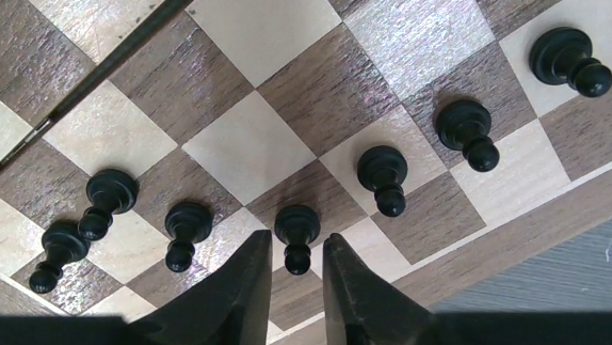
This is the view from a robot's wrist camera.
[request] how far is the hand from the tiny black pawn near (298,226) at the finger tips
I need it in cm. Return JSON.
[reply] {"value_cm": 0.5}
